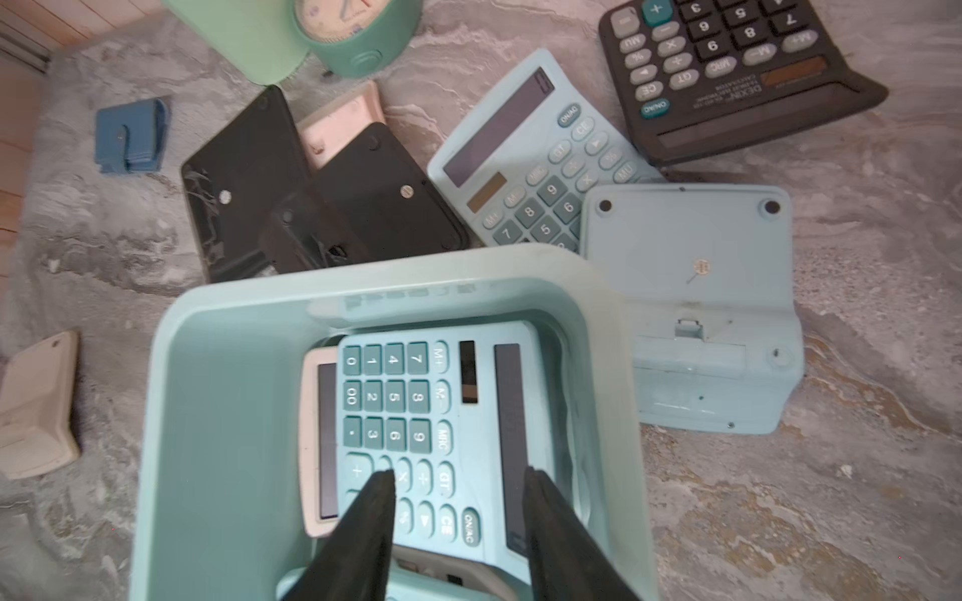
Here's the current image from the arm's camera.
Suppose you tipped the photo onto its side so its top edge faced right. Which of the smaller aqua calculator at (426, 403) or the black calculator at (729, 73) would sit nearer the right edge?
=> The black calculator.
Viewed from the camera, which direction does the smaller aqua calculator at (426, 403) move if it trades places with the black calculator at (729, 73): left or right?
=> Right.
Is the right half of the image free of the black calculator at (729, 73)?
=> No.
